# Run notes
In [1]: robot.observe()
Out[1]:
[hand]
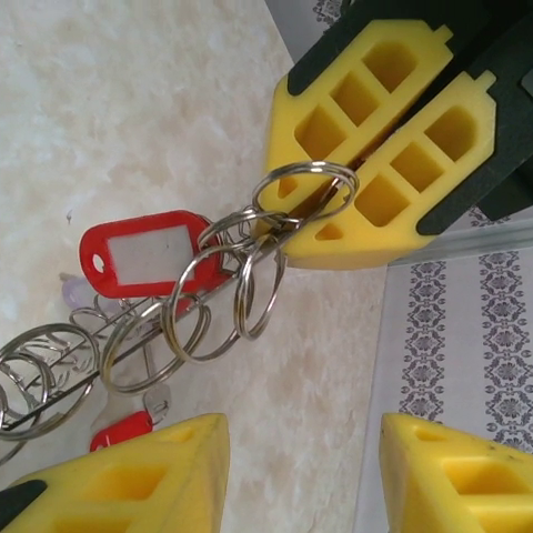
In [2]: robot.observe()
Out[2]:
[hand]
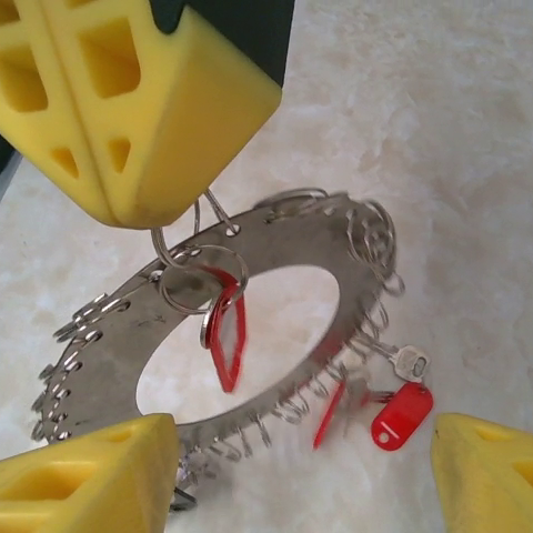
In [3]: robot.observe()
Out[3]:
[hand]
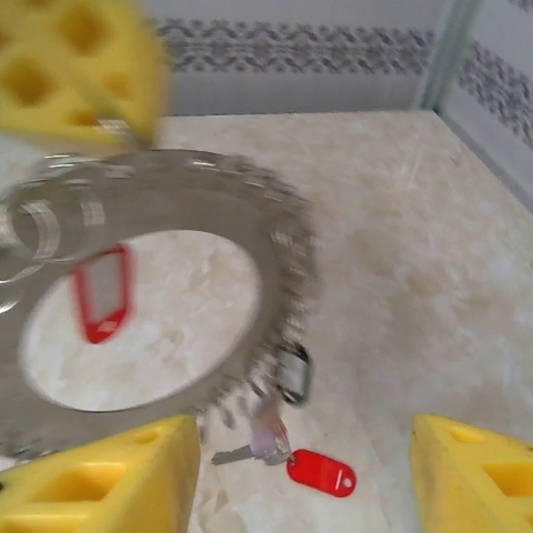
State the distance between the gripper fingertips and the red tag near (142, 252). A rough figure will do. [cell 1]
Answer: 6 centimeters
